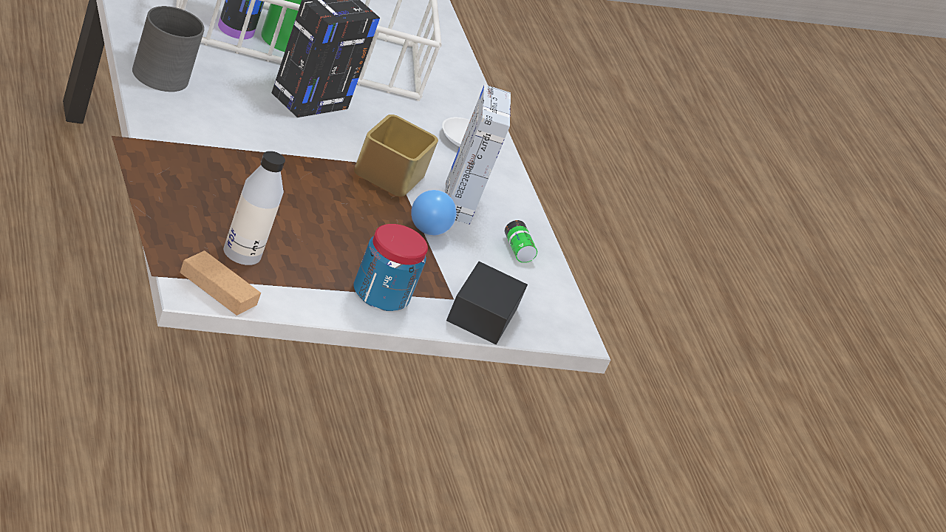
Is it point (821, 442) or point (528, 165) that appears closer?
point (821, 442)

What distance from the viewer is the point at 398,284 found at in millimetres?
2676

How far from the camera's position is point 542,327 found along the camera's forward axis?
9.194 ft

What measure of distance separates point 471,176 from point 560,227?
1974mm

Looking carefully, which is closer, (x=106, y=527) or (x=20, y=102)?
(x=106, y=527)

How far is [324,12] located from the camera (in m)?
2.97

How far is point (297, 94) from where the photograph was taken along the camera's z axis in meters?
3.02

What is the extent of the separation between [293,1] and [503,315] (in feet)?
2.37

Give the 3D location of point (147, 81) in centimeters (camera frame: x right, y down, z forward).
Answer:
(-48.4, -27.4, 296.3)

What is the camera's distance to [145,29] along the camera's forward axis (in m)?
2.94

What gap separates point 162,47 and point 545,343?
720 mm

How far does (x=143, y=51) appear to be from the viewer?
2948 mm

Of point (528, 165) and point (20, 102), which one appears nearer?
point (20, 102)

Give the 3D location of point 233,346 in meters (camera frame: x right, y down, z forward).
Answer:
(-0.490, 0.165, 4.069)

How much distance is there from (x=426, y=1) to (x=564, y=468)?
1108mm

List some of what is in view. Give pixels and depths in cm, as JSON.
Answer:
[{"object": "jar", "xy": [391, 267], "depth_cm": 266.0}, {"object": "bin", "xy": [395, 155], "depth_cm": 292.1}]

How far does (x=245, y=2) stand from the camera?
3.13 meters

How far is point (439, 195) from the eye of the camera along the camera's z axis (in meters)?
2.87
